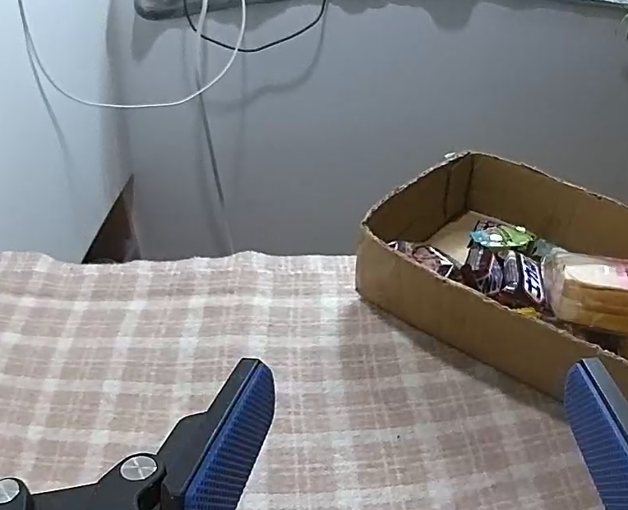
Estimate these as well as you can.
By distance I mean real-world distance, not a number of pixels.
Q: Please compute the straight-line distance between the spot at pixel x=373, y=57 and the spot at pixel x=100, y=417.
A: The distance is about 58.7 centimetres.
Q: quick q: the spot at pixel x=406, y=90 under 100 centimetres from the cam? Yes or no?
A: Yes.
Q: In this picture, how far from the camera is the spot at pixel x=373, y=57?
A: 67.6 centimetres or so.
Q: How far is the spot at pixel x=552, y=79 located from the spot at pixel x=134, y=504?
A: I get 78.6 centimetres.
